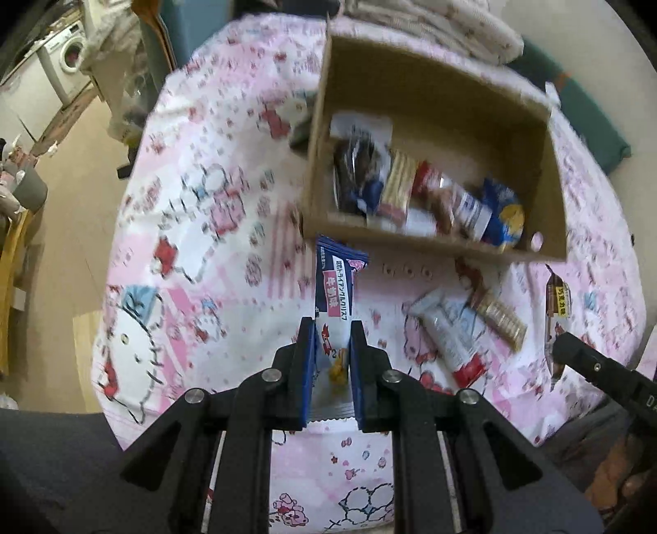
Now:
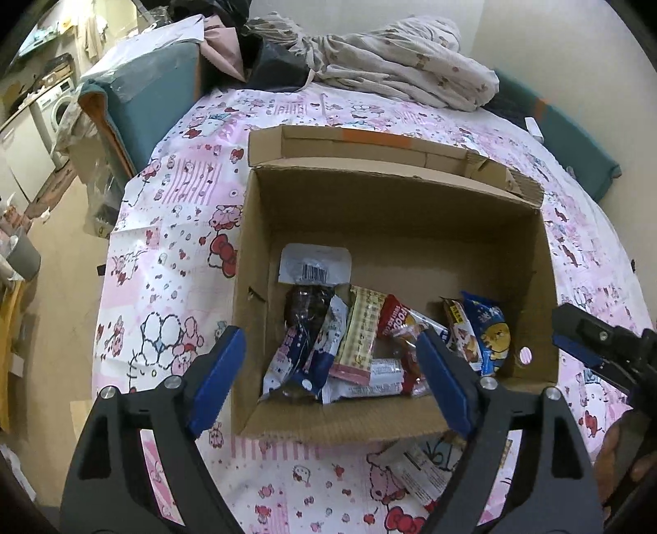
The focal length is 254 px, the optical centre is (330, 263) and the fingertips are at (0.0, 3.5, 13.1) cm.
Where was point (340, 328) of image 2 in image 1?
[385, 166]
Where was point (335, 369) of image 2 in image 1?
[379, 203]
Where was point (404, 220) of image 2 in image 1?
[437, 107]
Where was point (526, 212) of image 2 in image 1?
[536, 122]
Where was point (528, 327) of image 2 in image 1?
[539, 212]
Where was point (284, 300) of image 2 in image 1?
[333, 150]
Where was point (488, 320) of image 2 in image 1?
[505, 199]
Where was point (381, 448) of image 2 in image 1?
[415, 296]
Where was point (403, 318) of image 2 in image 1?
[436, 177]
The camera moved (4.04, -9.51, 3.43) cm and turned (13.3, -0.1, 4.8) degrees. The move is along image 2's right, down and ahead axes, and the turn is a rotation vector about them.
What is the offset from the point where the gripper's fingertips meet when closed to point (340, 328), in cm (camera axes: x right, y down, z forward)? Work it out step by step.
In image 1: (385, 166)
Lens distortion: too large to triangulate
Depth by eye: about 21.8 cm
Right of the camera: about 0.9 cm
Down from the camera: about 5.8 cm
Offset = (right, down, depth) - fingertips = (0.9, 5.8, 21.8) - (0.0, 3.5, 13.1) = (0.9, 2.3, 8.7) cm
Between the fingers? no
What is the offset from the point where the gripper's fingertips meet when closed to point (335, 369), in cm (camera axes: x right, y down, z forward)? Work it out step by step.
In image 1: (379, 203)
Lens distortion: too large to triangulate
Depth by eye: about 20.5 cm
Right of the camera: about 0.4 cm
Down from the camera: about 9.2 cm
Offset = (right, down, depth) - fingertips = (0.4, 9.2, 20.5) - (0.0, 3.5, 13.1) = (0.4, 5.7, 7.4) cm
Between the fingers? no
